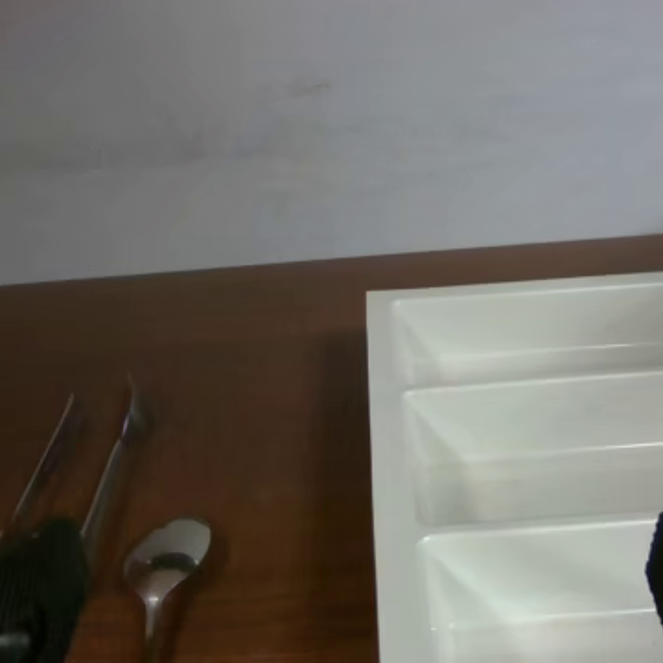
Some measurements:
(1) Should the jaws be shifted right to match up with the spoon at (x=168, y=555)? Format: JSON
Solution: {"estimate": false}
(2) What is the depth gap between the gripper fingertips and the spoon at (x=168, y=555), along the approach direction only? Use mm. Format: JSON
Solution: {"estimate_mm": 153}
